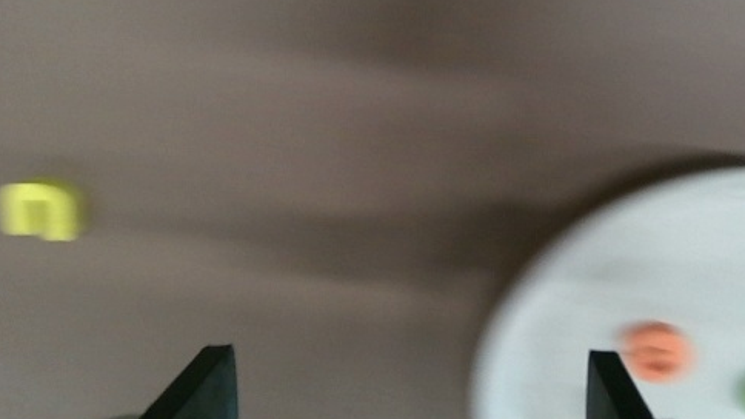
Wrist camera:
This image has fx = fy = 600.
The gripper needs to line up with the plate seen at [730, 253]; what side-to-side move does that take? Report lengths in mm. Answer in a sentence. The side offset from the fingertips to the plate seen at [730, 253] works out to 119 millimeters to the right.
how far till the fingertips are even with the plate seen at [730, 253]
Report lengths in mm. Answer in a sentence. Depth-wise, along the approach, the plate seen at [730, 253] lies in front of the fingers by 70 millimeters.
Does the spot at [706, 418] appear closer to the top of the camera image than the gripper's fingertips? No.
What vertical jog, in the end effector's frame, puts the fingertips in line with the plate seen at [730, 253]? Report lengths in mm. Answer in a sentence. The vertical component of the plate seen at [730, 253]'s offset from the gripper axis, in the wrist image, is 9 millimeters up.
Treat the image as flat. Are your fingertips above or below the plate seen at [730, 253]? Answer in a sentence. In the image, the fingertips are below the plate seen at [730, 253].
